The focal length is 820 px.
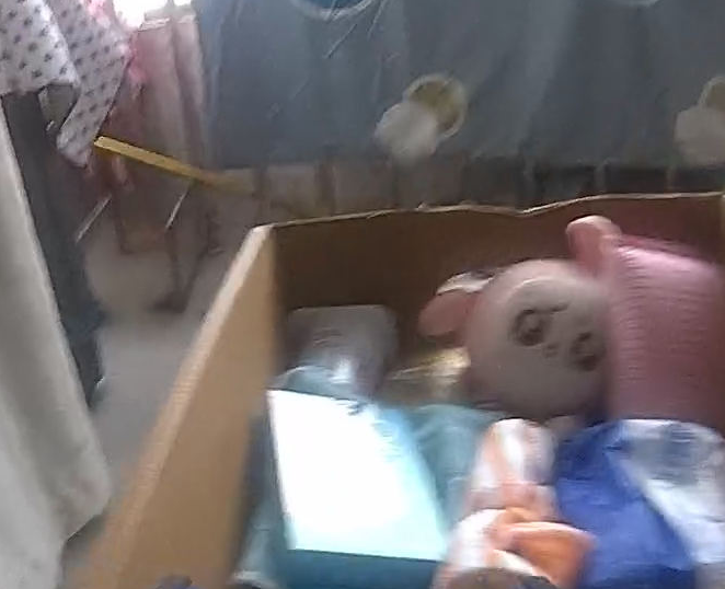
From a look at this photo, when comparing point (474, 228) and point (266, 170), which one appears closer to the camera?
point (474, 228)

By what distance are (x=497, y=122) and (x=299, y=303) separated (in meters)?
1.228

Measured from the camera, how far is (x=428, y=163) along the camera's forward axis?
1.695 meters

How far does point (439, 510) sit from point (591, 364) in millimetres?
121

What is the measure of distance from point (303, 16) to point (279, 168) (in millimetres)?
344

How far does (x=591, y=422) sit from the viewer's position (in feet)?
1.326

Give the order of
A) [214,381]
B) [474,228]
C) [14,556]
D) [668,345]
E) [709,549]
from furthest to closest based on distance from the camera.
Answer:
[14,556]
[474,228]
[668,345]
[214,381]
[709,549]

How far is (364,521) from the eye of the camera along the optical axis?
0.312m

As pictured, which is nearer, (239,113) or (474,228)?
(474,228)

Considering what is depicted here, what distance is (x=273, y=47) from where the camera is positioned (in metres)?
1.655

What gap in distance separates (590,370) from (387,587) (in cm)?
16.7

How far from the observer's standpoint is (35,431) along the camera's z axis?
34.55 inches

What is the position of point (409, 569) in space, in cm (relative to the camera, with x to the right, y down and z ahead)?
(1.8, 10.5, 30.0)

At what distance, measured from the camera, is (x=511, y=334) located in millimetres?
412

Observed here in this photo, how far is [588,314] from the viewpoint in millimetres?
404

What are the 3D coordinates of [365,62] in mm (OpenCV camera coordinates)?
(6, -475, 1625)

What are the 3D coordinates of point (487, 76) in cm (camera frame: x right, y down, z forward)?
(24.6, -43.8, 157.2)

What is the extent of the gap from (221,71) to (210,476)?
1524 millimetres

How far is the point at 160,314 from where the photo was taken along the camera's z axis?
67.26 inches

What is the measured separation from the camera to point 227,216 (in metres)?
1.906

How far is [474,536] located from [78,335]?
45.19 inches

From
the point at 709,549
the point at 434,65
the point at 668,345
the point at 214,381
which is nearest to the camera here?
the point at 709,549
